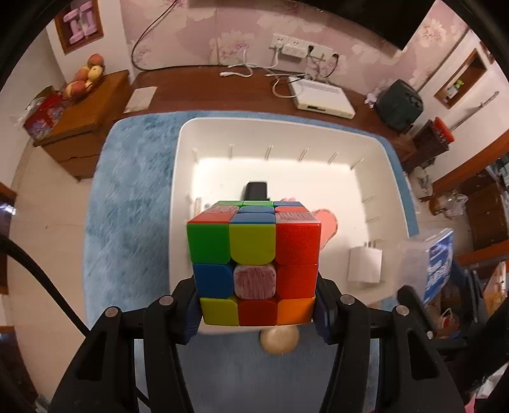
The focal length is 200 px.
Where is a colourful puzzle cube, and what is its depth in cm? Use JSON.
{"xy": [297, 230], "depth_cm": 7.6}
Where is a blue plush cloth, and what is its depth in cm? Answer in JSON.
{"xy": [228, 375], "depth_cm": 20.1}
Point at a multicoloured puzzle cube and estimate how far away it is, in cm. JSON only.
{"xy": [255, 253], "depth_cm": 7.8}
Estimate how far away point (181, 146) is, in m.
0.211
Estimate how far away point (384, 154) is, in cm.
26.1
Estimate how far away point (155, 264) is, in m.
0.234
